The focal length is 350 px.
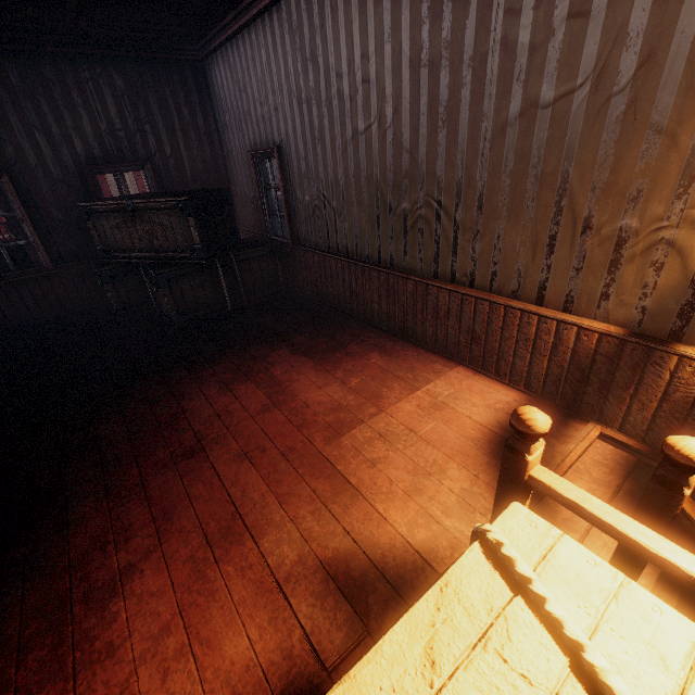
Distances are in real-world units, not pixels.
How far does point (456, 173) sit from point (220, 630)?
369 cm

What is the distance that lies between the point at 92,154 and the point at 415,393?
21.6 feet

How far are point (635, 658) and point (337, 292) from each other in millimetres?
4805

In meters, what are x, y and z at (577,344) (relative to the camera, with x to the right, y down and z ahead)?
(1.82, -0.02, 2.76)

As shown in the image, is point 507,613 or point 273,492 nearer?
point 507,613

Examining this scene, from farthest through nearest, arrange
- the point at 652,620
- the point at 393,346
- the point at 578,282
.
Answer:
the point at 393,346, the point at 578,282, the point at 652,620

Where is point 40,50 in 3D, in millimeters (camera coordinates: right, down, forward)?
(-4418, -4277, 5004)

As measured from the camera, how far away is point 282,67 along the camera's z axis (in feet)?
14.8

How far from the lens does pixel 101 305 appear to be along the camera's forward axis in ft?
21.4

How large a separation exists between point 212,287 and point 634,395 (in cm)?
533

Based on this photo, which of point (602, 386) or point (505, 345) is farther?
point (505, 345)

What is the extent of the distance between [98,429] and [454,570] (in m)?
3.54

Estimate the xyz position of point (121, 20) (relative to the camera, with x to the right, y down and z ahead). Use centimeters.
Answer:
(-309, -448, 475)

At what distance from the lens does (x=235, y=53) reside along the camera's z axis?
5312 millimetres

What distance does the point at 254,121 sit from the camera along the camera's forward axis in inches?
219

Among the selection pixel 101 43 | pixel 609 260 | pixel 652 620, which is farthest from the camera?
pixel 101 43

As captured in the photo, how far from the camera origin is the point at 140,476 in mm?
2803

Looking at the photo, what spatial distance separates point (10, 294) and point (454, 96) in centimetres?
717

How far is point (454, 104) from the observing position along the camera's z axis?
290 cm

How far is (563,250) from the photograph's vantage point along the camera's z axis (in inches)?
104

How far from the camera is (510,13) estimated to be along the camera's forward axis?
2369 mm

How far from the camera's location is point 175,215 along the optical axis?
4.82 m
